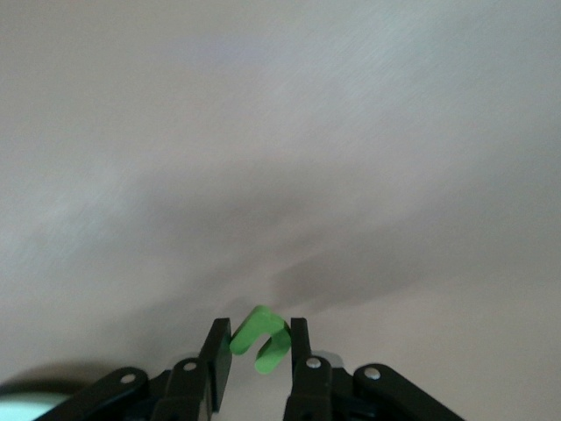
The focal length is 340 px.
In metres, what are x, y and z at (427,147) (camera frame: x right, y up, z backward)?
(0.076, 0.034, -0.177)

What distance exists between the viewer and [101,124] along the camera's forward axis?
18.1 cm

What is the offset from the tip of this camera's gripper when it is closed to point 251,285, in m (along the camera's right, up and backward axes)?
(-0.007, 0.017, -0.033)

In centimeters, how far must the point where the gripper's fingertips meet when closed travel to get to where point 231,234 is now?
5.7

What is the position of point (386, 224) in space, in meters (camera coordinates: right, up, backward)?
(0.057, -0.007, -0.187)

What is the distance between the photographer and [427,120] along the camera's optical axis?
0.175 metres

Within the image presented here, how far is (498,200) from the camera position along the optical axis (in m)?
0.182

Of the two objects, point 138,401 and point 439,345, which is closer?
point 138,401

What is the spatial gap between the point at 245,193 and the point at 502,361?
183 millimetres

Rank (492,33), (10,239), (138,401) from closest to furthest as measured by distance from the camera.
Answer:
(138,401) → (492,33) → (10,239)

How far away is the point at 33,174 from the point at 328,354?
0.198 meters

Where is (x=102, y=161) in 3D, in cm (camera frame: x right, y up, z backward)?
(-9.9, 2.8, -18.5)

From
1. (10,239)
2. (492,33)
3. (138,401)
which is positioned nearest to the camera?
(138,401)

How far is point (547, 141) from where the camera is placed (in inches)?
6.87

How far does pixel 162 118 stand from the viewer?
0.180 metres

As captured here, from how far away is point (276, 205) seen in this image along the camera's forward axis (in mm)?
187

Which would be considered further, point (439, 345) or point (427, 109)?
point (439, 345)

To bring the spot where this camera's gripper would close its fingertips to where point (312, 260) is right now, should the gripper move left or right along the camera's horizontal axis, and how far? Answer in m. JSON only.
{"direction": "right", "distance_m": 0.028}

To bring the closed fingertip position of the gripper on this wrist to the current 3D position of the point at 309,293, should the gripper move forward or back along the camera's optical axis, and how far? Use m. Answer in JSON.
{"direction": "forward", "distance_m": 0.033}

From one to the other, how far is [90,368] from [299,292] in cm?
14.1

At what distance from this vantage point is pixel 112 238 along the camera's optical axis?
19.4 centimetres

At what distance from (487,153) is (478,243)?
0.161 ft

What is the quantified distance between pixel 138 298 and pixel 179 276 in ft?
0.097

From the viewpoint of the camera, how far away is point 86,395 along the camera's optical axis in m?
0.100

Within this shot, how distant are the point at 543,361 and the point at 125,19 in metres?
0.302

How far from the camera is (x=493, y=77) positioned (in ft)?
0.554
